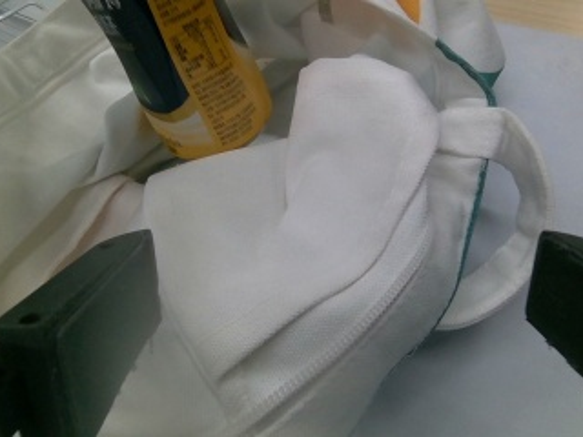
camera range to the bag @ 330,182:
16.7cm.
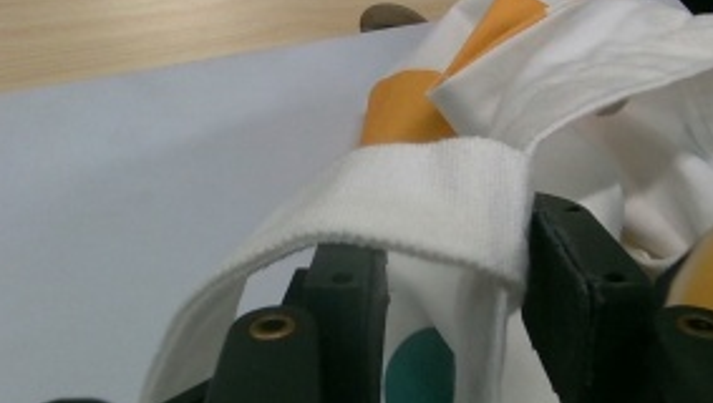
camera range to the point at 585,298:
7.2cm.
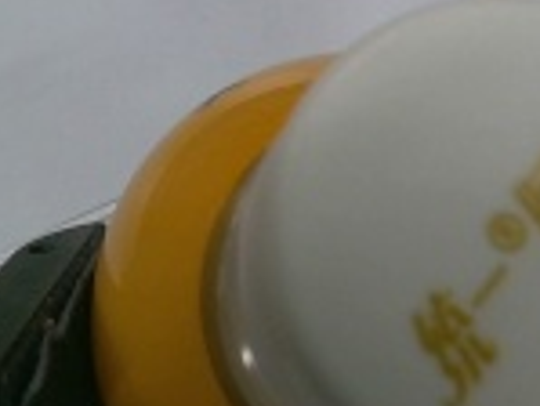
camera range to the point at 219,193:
8.1cm.
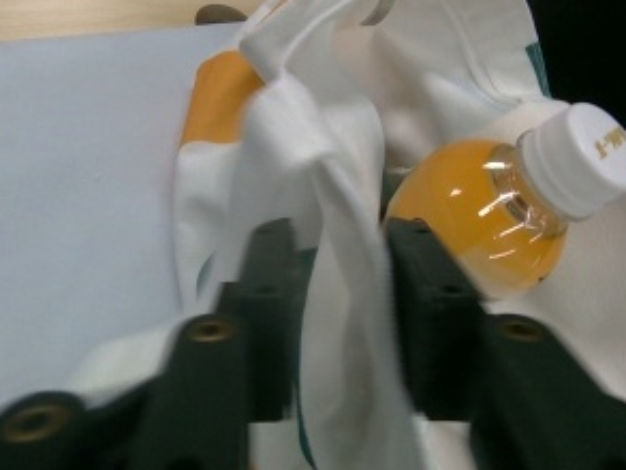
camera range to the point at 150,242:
23.5cm.
